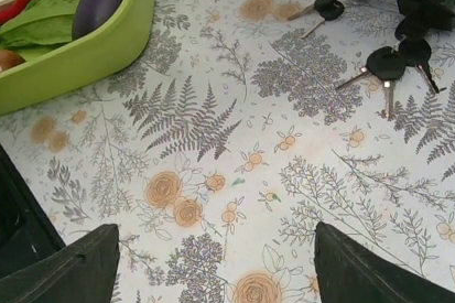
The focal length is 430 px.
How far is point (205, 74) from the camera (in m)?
0.483
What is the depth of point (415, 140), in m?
0.359
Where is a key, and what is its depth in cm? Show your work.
Location: (415, 51)
Edges: (408, 39), (440, 90)
Size in the image = √((440 − 408)² + (90 − 39)²) = 60 px
Real size ≈ 5.5 cm
Distance = focal length × real size / size in the image = 430 × 5.5 / 60 = 39.4 cm
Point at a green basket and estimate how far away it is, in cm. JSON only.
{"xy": [51, 74], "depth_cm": 50.3}
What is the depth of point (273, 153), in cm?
40.5
